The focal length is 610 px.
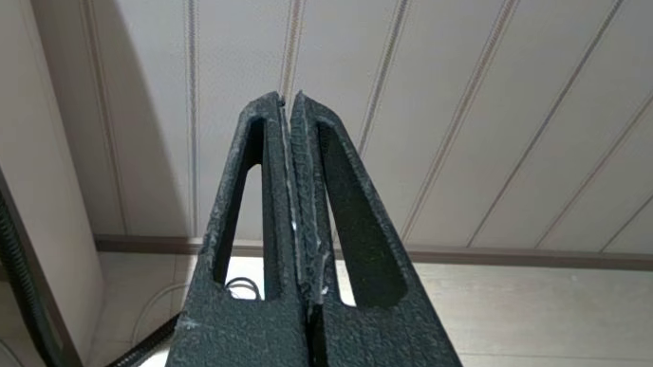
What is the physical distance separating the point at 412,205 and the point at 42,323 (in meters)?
0.57

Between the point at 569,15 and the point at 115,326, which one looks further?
the point at 115,326

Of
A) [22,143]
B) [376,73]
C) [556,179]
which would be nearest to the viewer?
[22,143]

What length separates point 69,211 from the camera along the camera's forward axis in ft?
2.70

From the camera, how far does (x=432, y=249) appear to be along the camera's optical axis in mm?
1110

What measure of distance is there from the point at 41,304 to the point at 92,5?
0.36 metres

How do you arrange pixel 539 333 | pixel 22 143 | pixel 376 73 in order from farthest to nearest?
1. pixel 539 333
2. pixel 376 73
3. pixel 22 143

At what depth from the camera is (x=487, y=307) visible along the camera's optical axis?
112.8cm

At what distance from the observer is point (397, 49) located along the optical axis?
724mm

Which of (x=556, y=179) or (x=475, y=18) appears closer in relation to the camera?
(x=475, y=18)

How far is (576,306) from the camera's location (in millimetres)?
1151

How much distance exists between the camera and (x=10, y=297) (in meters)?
1.03

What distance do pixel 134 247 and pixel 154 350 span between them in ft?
0.67

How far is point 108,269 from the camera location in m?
1.09

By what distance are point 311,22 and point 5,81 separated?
0.34m

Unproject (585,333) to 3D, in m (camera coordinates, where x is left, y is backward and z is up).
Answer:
(-0.431, -1.126, -0.252)

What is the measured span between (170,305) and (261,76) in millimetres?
514

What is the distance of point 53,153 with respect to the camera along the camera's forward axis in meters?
0.72

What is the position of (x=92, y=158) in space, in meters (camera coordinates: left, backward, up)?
(0.363, -0.900, 0.037)

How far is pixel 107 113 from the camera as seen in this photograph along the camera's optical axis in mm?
815

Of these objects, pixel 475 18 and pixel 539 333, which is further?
pixel 539 333

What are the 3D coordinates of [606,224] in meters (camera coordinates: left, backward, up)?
(-0.428, -1.025, -0.061)

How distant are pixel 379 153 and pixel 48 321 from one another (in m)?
0.51
